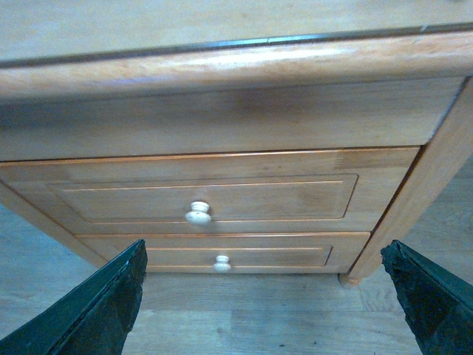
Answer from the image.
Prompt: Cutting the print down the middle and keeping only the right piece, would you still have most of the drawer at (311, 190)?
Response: yes

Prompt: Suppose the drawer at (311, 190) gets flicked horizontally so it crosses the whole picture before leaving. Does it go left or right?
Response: left

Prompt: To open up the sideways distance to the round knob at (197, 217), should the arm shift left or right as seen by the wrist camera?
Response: right

